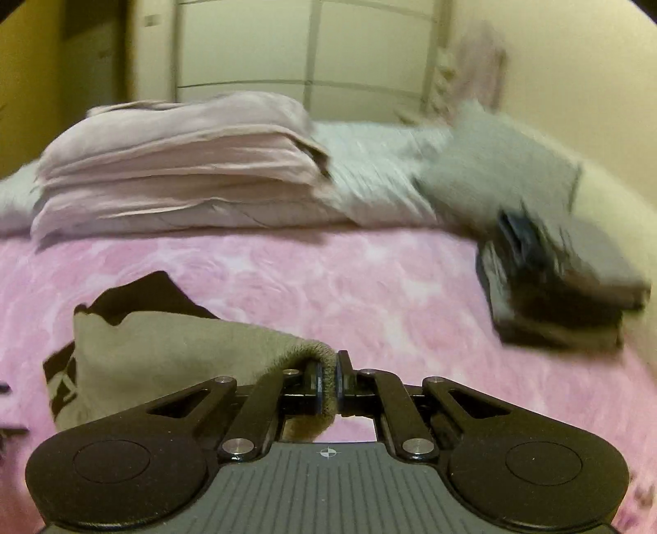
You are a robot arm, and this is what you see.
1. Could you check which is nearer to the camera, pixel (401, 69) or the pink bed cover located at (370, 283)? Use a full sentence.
Between pixel (401, 69) and the pink bed cover located at (370, 283), the lens is nearest to the pink bed cover located at (370, 283).
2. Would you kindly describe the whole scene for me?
A black and grey gripper is in the foreground, holding or touching a beige and dark brown piece of fabric on a pink floral bed. Further back are a folded pale pink blanket, a grey pillow and a stack of dark and grey clothes. Behind the bed are pale cabinet-like panels and a cream wall.
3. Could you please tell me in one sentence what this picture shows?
A gripper is positioned over a bed with a pink patterned cover, with fabric items and a pillow lying on it.
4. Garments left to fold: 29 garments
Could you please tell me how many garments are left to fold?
29 garments
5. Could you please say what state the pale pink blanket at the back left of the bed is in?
Folded
